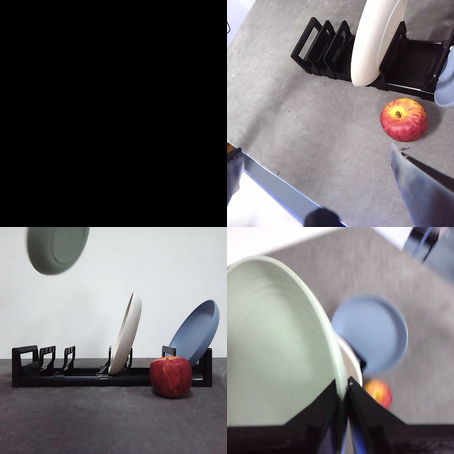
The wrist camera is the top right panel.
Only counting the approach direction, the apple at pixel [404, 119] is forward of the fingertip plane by 195 mm.
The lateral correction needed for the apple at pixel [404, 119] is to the right.
